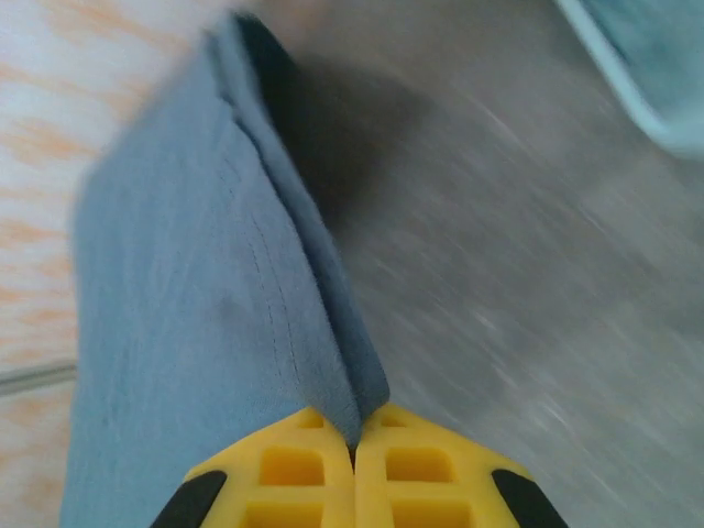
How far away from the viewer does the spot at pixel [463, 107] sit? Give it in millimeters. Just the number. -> 294
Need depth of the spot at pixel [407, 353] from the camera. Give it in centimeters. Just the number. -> 33.3
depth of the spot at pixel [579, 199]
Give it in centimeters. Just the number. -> 25.0
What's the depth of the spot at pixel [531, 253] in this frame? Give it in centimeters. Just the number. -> 26.9
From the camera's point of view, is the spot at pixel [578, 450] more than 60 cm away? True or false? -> false
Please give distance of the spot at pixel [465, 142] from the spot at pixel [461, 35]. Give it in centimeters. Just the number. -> 7.3
